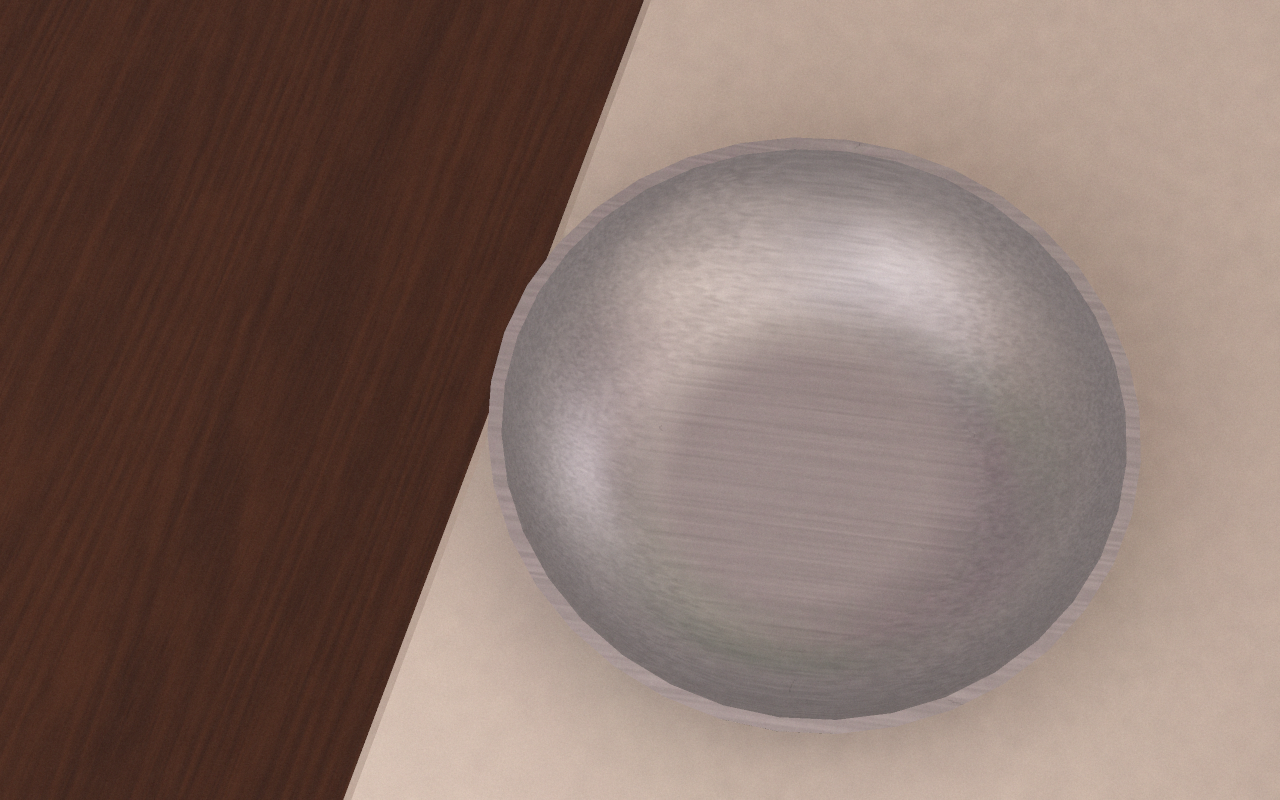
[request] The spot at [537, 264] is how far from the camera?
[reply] 1450 mm
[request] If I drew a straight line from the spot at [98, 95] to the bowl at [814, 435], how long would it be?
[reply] 882 mm
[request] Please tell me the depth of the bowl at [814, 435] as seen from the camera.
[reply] 675 mm
